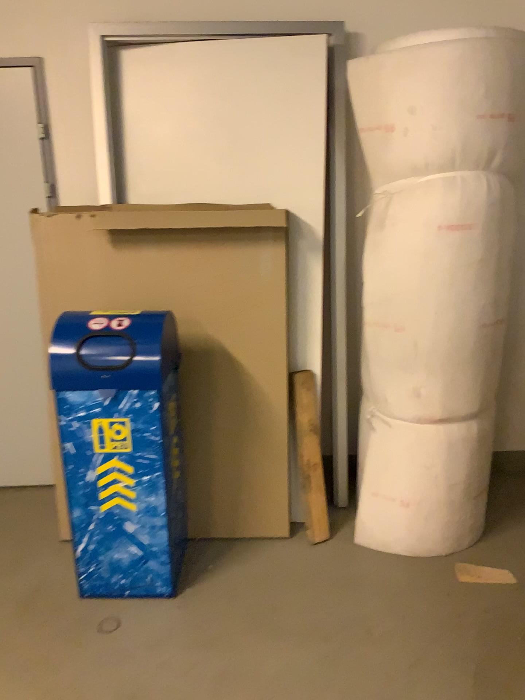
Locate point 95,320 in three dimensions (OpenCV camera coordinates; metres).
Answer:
(-0.57, -0.08, 2.02)

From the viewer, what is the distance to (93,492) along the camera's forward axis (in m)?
2.08

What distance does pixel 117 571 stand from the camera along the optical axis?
2178 mm

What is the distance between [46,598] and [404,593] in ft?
4.47

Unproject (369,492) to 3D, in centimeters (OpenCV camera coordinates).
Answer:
(46, 64, 248)

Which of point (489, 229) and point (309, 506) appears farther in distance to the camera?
point (309, 506)

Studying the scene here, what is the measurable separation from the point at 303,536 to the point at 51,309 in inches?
57.3

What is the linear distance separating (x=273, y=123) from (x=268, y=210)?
15.6 inches

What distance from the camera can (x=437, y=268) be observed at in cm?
211

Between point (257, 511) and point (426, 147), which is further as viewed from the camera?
point (257, 511)

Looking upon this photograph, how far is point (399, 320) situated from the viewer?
7.22 ft

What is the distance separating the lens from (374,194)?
2.19m

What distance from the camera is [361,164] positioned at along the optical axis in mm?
2670

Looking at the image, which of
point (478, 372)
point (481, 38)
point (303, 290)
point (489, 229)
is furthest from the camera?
point (303, 290)

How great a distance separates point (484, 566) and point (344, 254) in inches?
58.1

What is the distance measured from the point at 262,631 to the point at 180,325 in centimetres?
120

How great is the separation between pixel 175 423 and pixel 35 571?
2.66 ft

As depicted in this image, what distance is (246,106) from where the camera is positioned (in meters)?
2.40

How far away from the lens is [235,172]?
8.05 ft

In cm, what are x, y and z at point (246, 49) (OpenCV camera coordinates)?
(-6, -119, 236)

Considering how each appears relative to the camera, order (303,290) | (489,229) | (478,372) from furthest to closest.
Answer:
(303,290)
(478,372)
(489,229)

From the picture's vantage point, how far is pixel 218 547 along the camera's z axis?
8.28 ft

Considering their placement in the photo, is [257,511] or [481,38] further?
[257,511]
